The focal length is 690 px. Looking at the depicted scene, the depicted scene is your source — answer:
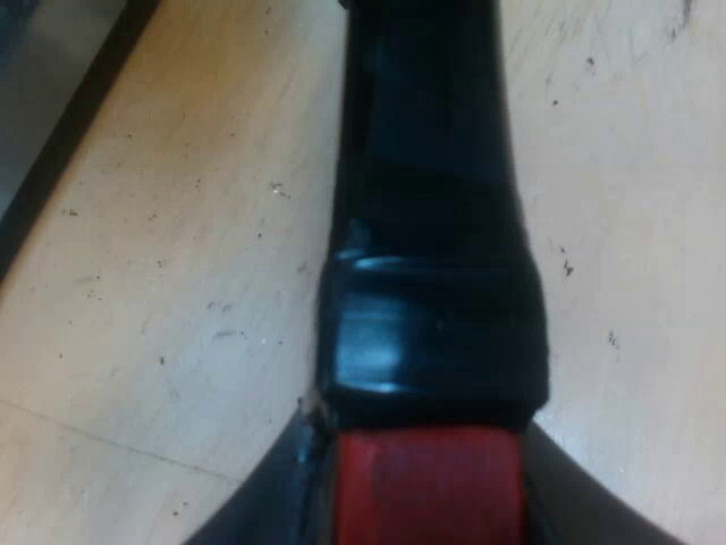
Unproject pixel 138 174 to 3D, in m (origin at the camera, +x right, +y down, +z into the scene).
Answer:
(-0.081, -0.040, 0.239)

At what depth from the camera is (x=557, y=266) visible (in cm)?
22.0

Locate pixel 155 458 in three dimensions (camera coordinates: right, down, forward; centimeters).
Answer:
(-6.4, 5.0, 20.7)

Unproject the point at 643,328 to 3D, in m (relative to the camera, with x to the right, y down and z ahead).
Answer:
(0.083, 0.012, 0.212)

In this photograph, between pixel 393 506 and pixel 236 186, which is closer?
pixel 393 506

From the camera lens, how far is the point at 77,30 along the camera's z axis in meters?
0.217

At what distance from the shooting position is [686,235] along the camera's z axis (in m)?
0.221

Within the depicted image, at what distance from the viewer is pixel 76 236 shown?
9.15 inches

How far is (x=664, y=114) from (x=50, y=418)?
0.731 ft

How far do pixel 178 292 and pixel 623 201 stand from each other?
0.486ft

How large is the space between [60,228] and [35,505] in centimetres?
9.0

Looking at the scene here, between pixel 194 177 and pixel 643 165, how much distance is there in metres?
0.152

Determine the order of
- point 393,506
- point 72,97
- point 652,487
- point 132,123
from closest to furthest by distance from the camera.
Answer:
point 393,506
point 652,487
point 72,97
point 132,123

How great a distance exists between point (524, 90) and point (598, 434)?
0.394ft

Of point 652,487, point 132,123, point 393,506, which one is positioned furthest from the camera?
point 132,123

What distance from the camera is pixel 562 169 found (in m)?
0.232

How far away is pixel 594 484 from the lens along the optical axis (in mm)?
85

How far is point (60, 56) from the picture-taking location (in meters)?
0.214

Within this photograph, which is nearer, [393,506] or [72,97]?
[393,506]

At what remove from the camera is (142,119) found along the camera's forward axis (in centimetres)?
24.7

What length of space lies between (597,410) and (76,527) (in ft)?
0.511

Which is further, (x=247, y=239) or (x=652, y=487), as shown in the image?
(x=247, y=239)

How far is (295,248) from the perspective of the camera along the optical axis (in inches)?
8.95
